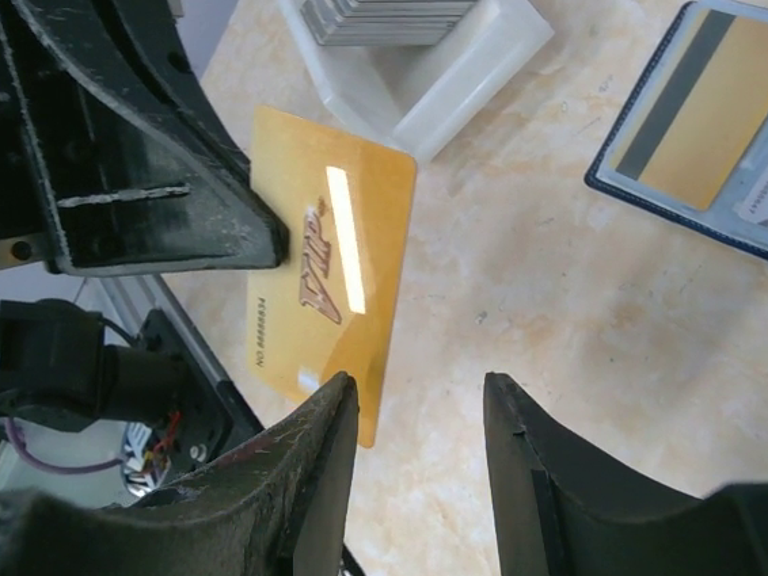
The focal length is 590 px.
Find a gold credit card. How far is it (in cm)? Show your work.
Location: (736, 60)
Endpoints: (651, 188), (758, 20)
Size in the image = √((758 − 651)² + (188 − 20)²) = 199 px
Physical size ≈ 8.6 cm
Distance from the camera = focal length × physical size ÷ size in the image = 590 × 8.6 ÷ 199 = 25.5 cm
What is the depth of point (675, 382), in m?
0.260
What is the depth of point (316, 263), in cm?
15.3
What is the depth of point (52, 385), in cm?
40.9
